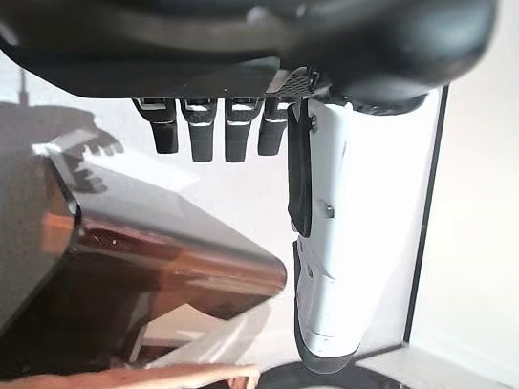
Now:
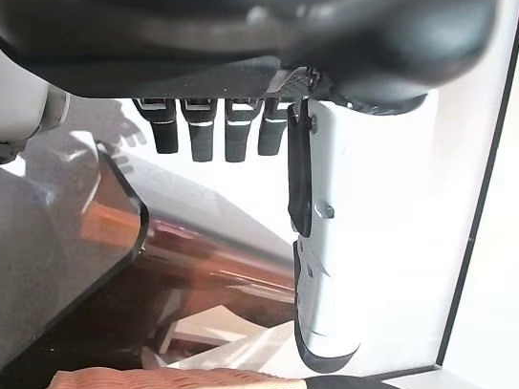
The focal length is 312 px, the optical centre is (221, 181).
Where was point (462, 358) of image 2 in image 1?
[424, 334]
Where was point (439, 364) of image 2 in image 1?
[406, 341]
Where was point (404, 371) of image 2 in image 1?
[372, 351]
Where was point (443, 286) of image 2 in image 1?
[402, 267]
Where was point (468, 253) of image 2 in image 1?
[423, 239]
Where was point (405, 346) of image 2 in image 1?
[372, 328]
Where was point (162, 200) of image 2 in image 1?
[102, 200]
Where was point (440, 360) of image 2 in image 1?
[406, 338]
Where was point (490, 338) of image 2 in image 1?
[447, 312]
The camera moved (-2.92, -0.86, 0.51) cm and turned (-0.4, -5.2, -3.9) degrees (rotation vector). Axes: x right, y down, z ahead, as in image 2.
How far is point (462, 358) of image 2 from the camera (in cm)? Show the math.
In image 1: (424, 334)
Lens distortion: small
With the camera's turn undone = (424, 334) rotated by (0.4, 5.2, 3.9) degrees = (454, 356)
Disparity in x = 454 − 462 = -8 px, too small to triangulate
Depth by eye ≈ 122.2 cm
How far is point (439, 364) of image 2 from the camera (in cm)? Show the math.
In image 1: (406, 341)
Lens distortion: small
With the camera's turn undone = (406, 341) rotated by (0.4, 5.2, 3.9) degrees = (433, 362)
Disparity in x = 433 − 439 = -6 px, too small to triangulate
Depth by eye ≈ 130.2 cm
